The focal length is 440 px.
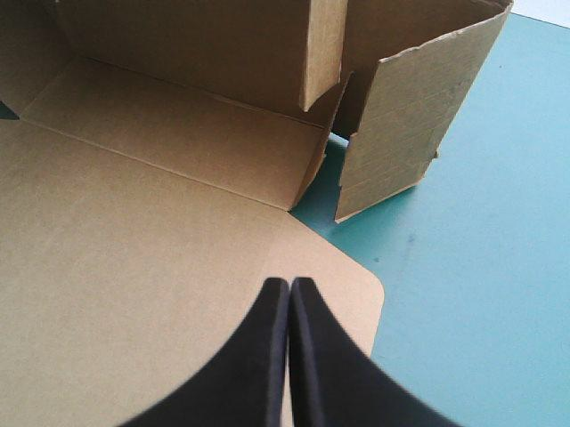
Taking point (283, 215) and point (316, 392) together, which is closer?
point (316, 392)

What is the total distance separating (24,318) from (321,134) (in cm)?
28.7

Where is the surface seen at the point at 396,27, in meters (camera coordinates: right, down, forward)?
(0.080, -0.118, 0.315)

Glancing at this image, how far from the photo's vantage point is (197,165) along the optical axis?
40.5 cm

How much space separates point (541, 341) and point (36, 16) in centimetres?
51.8

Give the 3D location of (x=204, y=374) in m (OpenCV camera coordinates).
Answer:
(-0.013, 0.030, 0.073)

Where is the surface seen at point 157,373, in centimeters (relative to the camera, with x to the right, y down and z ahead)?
(-8.9, 12.7, 31.2)

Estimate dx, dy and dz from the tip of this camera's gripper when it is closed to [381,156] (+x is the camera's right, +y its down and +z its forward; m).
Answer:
(0.071, -0.059, 0.202)

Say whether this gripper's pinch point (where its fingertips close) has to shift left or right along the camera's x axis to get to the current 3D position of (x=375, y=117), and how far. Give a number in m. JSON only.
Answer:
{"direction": "right", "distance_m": 0.057}

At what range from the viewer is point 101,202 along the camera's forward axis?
379mm

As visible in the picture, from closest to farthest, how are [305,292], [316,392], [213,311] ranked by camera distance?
1. [316,392]
2. [305,292]
3. [213,311]

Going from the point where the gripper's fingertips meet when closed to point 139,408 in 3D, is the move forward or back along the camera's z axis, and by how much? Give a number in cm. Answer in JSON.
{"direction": "forward", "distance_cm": 17.8}

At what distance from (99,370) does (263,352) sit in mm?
279

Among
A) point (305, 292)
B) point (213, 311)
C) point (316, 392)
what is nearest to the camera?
point (316, 392)

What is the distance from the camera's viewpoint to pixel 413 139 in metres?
0.33

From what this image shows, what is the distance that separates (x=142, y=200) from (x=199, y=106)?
117 millimetres

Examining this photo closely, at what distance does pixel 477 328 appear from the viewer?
345 mm

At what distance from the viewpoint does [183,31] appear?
0.38m

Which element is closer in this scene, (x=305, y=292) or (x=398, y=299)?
(x=305, y=292)

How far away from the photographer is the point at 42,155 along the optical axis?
1.314 feet

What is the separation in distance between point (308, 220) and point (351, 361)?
305 mm

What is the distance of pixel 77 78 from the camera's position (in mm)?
451

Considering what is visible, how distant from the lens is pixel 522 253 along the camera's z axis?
1.250 feet

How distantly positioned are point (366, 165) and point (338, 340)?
247mm

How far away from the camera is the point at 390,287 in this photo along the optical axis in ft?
1.17

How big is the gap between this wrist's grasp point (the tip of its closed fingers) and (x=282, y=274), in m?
0.24

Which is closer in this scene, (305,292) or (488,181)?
(305,292)
